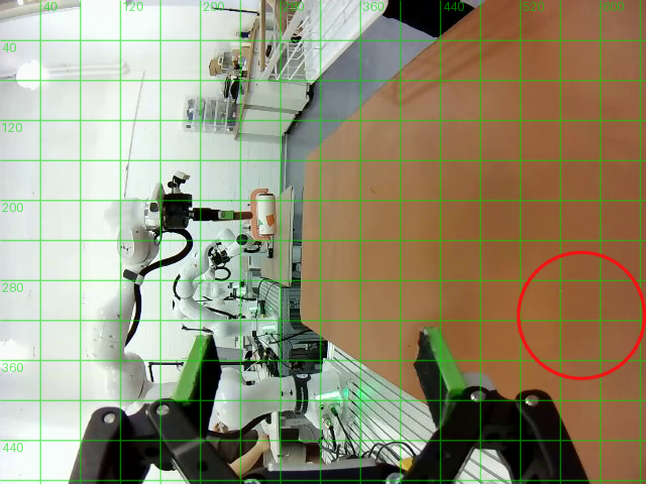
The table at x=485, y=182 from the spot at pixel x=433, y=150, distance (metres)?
around 0.15m
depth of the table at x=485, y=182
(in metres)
around 0.45m
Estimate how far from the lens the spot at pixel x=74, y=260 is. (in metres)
around 3.10m
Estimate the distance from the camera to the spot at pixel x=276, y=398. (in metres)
around 0.98m
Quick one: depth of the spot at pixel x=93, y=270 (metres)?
around 3.18m
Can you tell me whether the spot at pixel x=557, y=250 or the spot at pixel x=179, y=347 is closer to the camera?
the spot at pixel x=557, y=250
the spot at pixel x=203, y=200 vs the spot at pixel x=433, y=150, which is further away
the spot at pixel x=203, y=200
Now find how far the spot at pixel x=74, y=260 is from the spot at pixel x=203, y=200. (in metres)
around 1.54m
